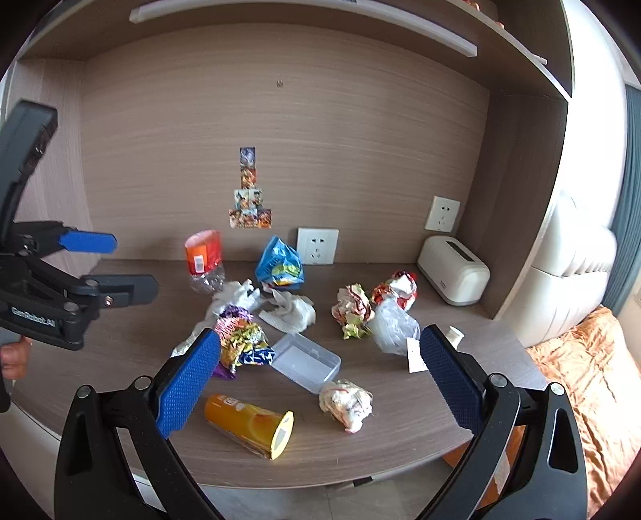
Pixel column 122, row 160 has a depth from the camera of 34.5 cm.
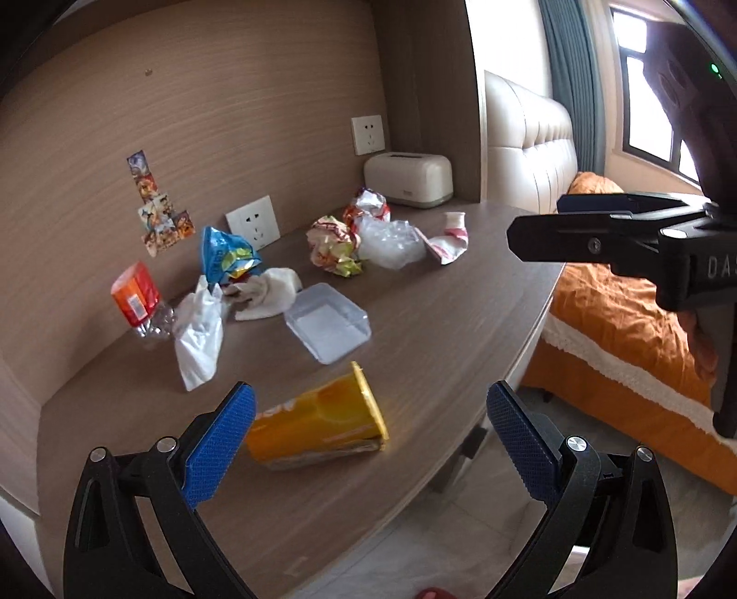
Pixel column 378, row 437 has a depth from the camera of 16.3 cm.
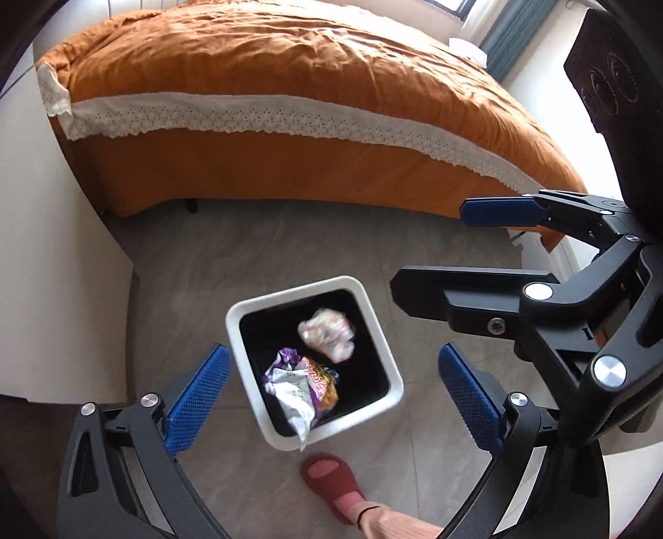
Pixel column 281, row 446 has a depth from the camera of 26.4 cm.
